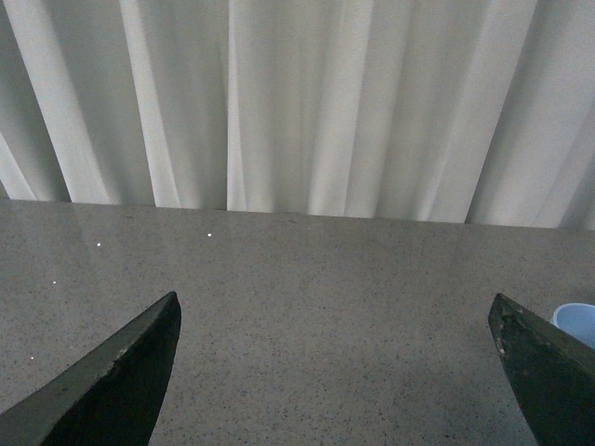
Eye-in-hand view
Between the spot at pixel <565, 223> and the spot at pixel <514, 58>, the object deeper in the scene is the spot at pixel <565, 223>.
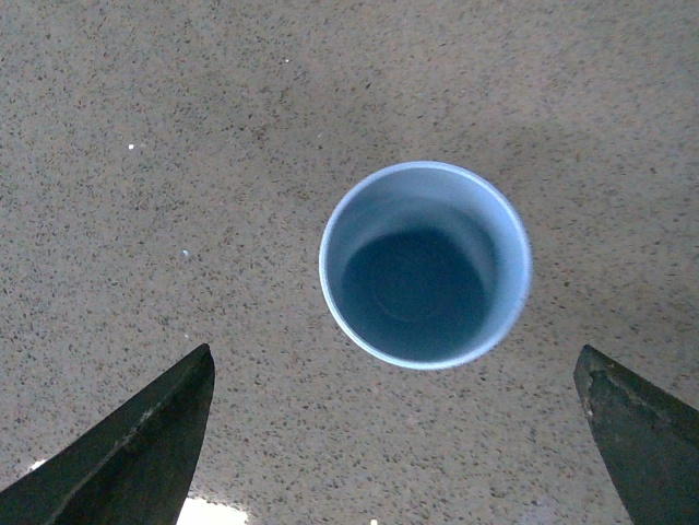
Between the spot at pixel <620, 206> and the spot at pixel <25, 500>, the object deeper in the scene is the spot at pixel <620, 206>.
